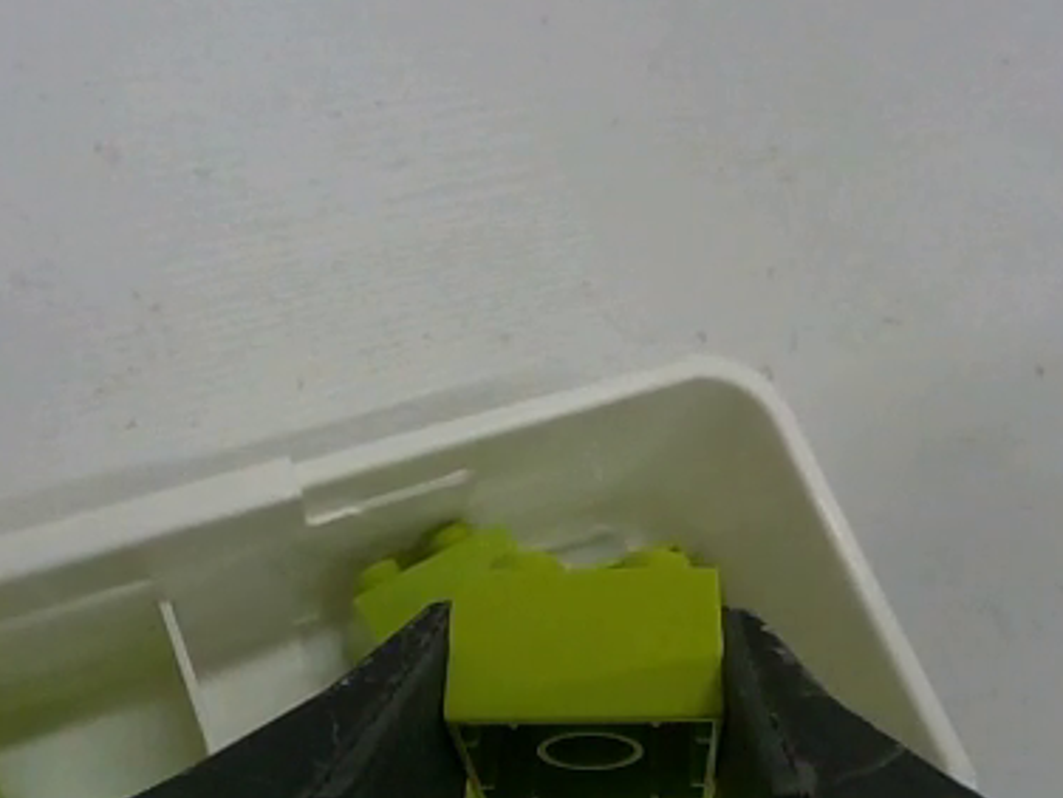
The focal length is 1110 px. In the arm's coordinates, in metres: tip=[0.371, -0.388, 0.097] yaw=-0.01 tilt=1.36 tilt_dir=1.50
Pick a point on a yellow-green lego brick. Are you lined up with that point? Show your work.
Yellow-green lego brick: at (394, 592)
Where the gripper would land if lowered straight down: (609, 631)
Gap right in the picture ~ -0.026 m
Gap up in the picture ~ 0.022 m
Picture right, in the arm's axes = (cos(yaw), sin(yaw)) = (cos(-0.01), sin(-0.01)) = (1.000, -0.010)
Picture up, in the arm's axes = (-sin(yaw), cos(yaw)) = (0.010, 1.000)
Move = gap right * picture right + gap up * picture up = -0.026 * (1.000, -0.010) + 0.022 * (0.010, 1.000) = (-0.026, 0.022) m
Goal = tip + move = (0.371, -0.388) + (-0.026, 0.022) = (0.345, -0.366) m
Length of the move = sqrt((-0.026)**2 + 0.022**2) = 0.034 m
Lined up (within 0.02 m)? 0.034 >= 0.02, so no
